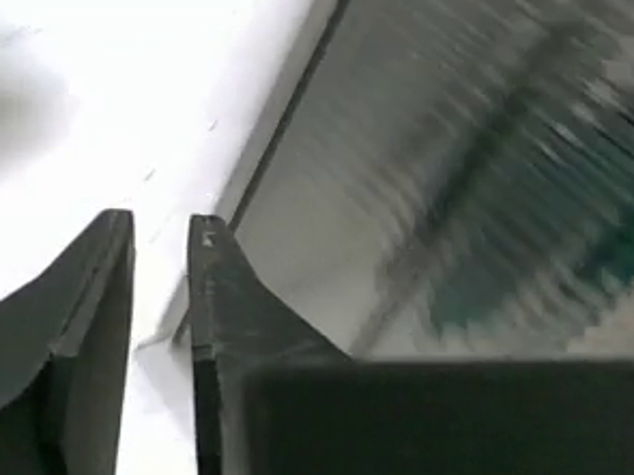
Estimate how far from the lens the surface at x=168, y=104 is. Measure in centimetres. Just the number.
19.2
How distant is the surface at x=308, y=157 from the surface at x=396, y=127 in centimetres? Just the number.
2.7
quick check: the surface at x=559, y=269 or the surface at x=314, y=304 closer to cam?
surface at x=559, y=269
